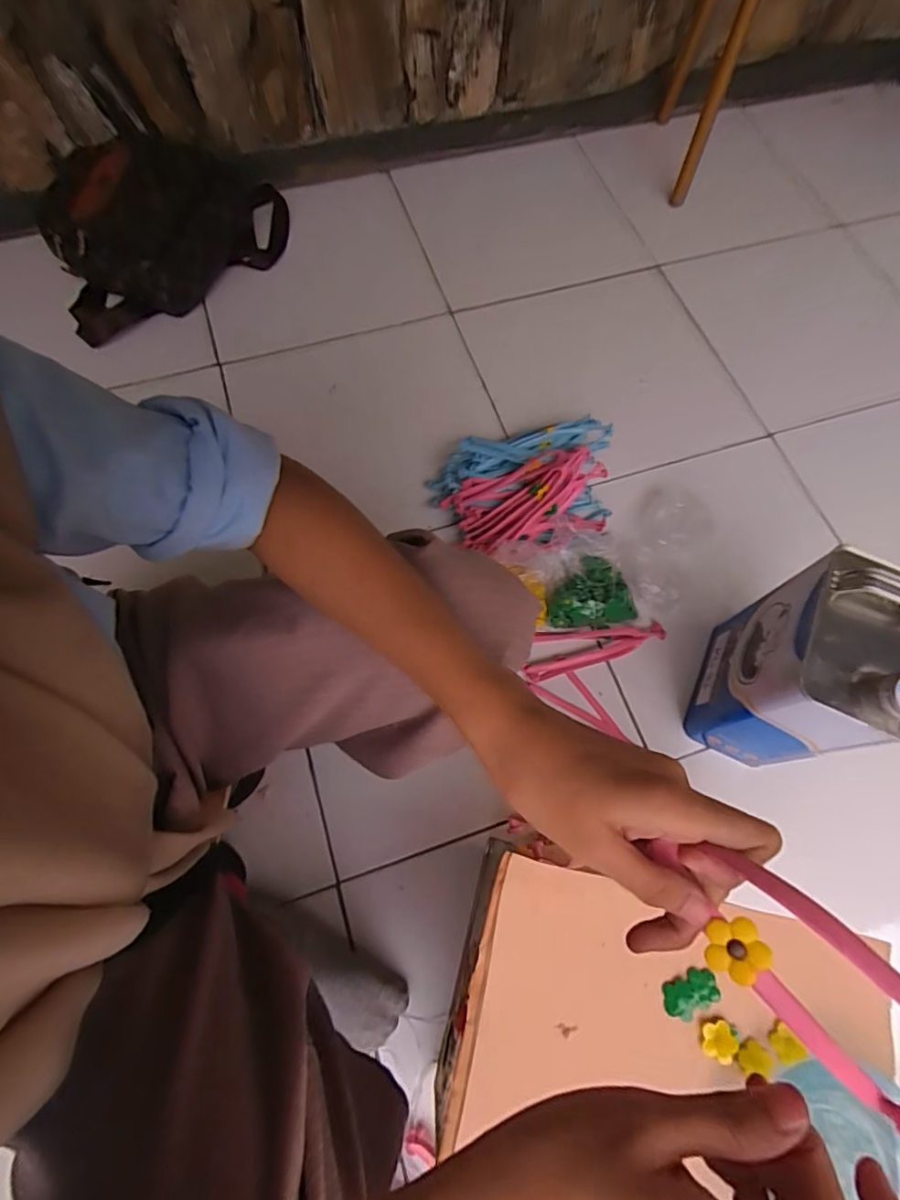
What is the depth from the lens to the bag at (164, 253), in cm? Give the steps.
Edge pixels: (60, 263), (273, 185)
Real size across the view ≈ 37.6 cm
Apparent size = √((273 - 60)² + (263 - 185)²) = 227 px
Focal length ≈ 550 px
Depth = focal length × real size / apparent size = 550 × 37.6 / 227 = 91.1 cm
